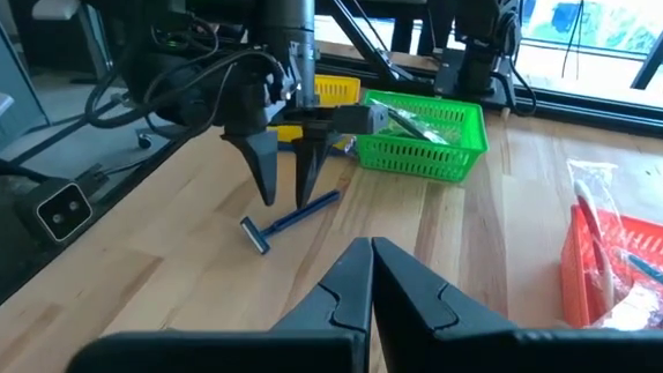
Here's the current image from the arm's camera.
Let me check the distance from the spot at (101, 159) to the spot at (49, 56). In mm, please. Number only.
1288
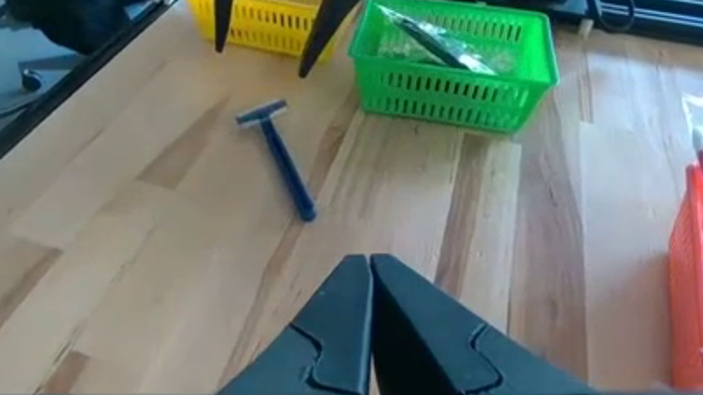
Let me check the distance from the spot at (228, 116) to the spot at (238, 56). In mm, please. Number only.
90
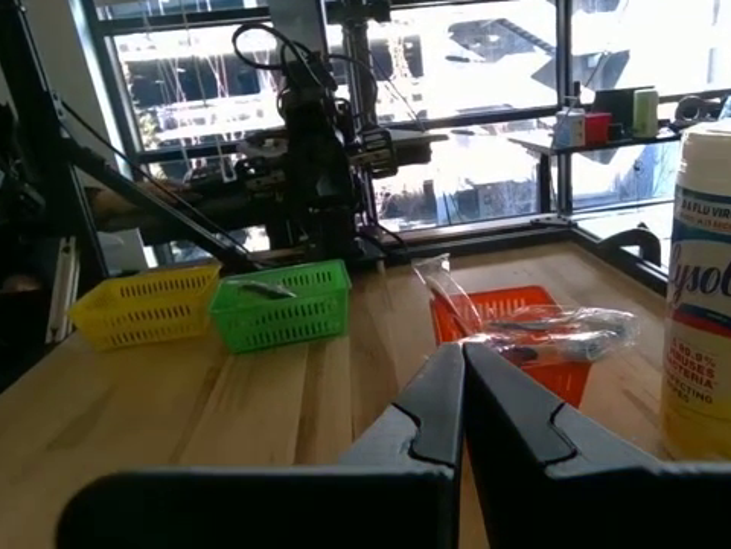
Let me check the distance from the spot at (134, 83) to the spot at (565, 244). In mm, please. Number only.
3401
